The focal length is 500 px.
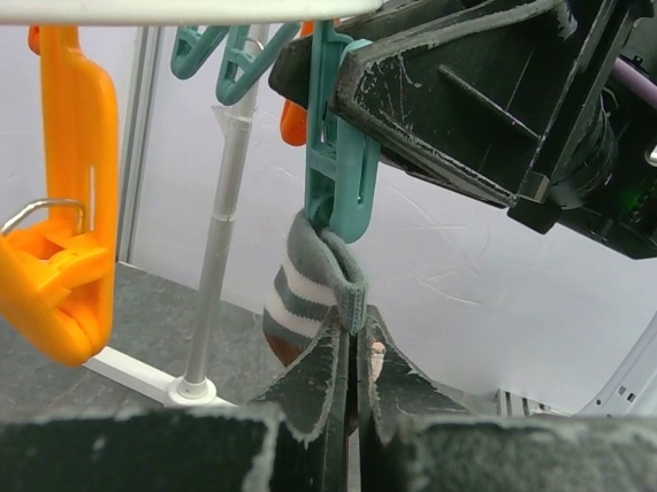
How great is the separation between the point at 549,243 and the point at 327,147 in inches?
26.91

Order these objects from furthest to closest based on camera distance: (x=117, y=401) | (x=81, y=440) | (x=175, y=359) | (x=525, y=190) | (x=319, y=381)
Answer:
(x=175, y=359), (x=117, y=401), (x=525, y=190), (x=319, y=381), (x=81, y=440)

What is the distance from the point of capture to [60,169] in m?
0.092

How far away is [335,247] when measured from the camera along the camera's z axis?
142 mm

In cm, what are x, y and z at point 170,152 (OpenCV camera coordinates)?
(-27.1, -16.2, 88.2)

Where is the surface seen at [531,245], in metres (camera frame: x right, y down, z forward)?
(0.313, -0.001, 0.747)

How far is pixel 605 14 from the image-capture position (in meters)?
0.161

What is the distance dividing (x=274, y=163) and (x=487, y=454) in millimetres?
824

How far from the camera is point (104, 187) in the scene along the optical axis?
0.090m

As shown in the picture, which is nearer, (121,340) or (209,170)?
(121,340)

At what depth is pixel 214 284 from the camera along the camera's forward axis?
53.6 cm

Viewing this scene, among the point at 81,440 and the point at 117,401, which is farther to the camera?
the point at 117,401

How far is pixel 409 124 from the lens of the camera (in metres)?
0.136

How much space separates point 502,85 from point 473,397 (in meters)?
0.736

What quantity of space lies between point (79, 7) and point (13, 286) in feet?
0.146

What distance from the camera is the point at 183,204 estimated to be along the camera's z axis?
35.44 inches

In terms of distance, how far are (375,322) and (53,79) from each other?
3.30 inches

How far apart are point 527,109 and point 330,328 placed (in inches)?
4.15

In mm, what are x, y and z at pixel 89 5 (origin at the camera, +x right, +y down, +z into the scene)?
(-37, -37, 79)

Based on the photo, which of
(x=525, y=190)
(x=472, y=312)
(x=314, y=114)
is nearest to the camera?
(x=314, y=114)

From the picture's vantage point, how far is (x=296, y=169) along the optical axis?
82.7 cm

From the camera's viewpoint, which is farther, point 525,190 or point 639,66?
point 639,66

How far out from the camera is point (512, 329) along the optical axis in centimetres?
79.0
